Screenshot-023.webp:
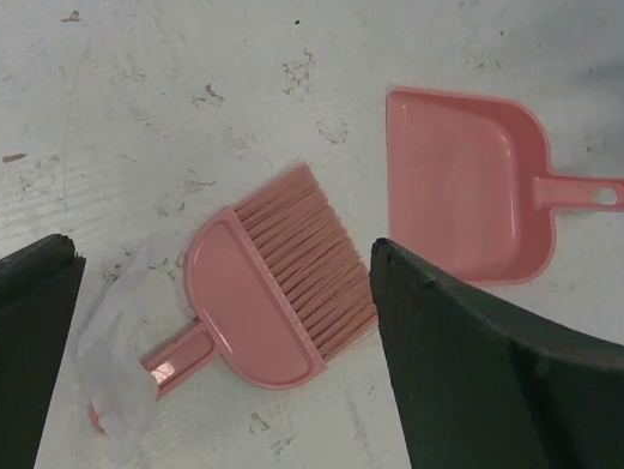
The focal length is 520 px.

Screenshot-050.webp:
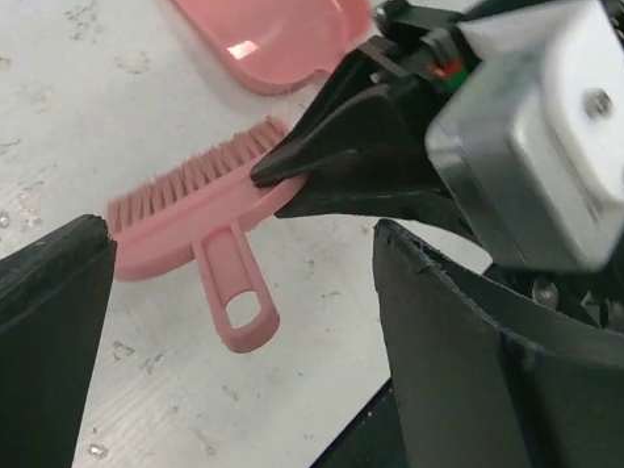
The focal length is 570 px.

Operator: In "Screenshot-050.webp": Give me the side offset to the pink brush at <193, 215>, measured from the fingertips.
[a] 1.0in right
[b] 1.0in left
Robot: b
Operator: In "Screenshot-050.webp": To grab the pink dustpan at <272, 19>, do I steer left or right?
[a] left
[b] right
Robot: b
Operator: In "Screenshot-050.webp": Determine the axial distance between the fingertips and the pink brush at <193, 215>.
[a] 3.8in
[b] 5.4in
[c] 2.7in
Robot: c
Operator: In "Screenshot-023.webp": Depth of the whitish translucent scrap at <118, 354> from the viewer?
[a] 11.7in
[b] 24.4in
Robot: a
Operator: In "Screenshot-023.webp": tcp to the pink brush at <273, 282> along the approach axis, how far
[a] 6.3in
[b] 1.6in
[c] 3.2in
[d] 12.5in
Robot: c
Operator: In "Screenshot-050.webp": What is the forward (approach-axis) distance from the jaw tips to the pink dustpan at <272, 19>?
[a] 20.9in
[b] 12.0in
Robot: b
